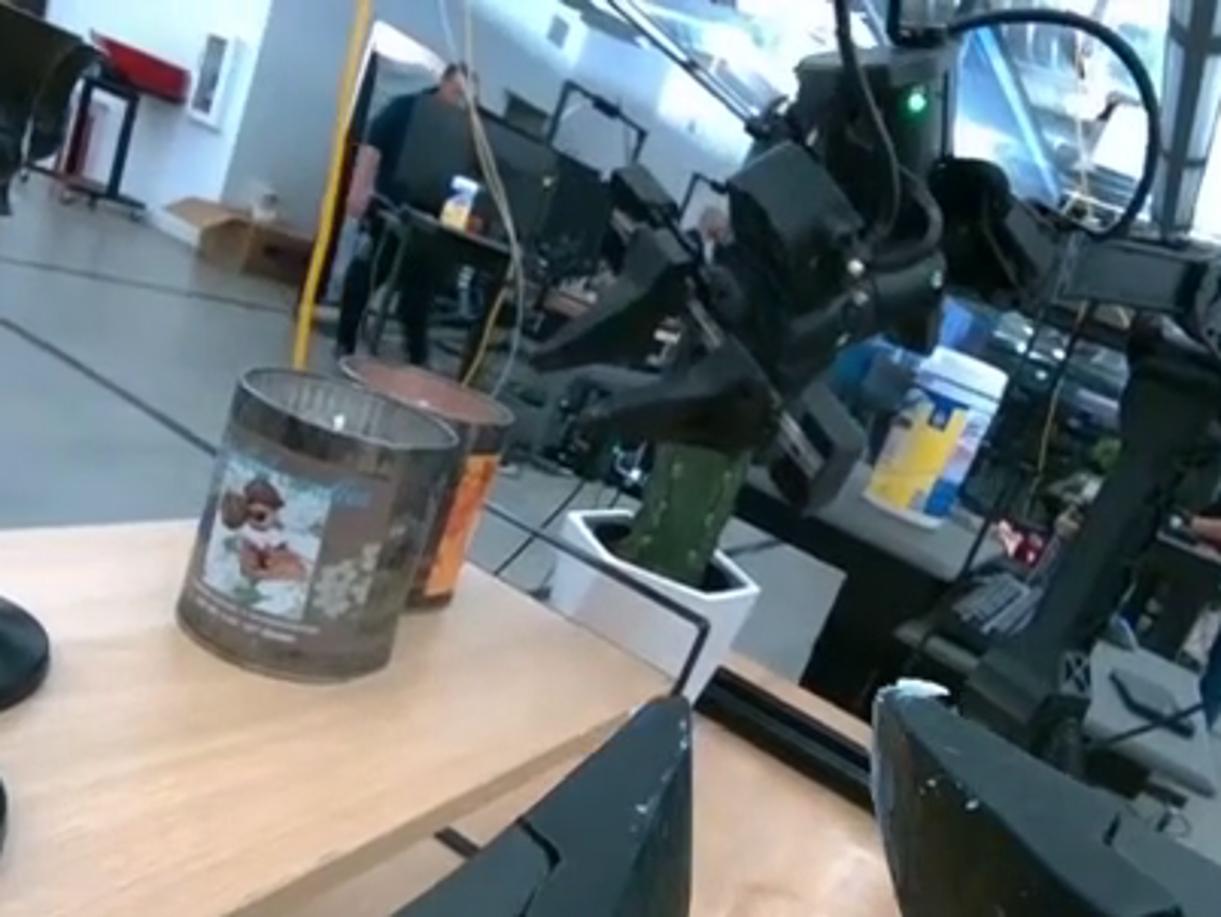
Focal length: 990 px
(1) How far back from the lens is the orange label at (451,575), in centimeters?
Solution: 42.9 centimeters, roughly.
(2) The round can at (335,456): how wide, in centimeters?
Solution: 6.8 centimeters or so.
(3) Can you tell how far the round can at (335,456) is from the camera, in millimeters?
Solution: 310 millimeters or so.
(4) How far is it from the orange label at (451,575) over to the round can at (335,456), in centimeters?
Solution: Roughly 12.6 centimeters.
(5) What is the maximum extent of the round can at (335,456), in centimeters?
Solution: Somewhere around 10.8 centimeters.
